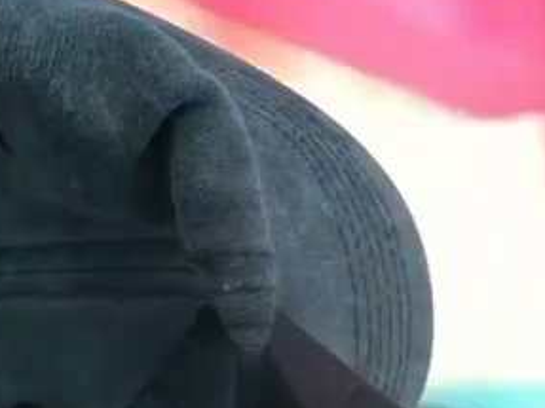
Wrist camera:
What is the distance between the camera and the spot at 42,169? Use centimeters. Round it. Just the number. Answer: 10
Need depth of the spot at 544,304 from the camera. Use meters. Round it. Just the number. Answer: 0.43
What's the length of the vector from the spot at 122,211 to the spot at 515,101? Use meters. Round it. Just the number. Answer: 0.34
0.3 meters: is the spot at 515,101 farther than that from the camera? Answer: yes
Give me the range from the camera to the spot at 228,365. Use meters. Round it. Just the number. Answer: 0.08
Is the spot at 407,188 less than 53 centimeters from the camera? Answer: yes
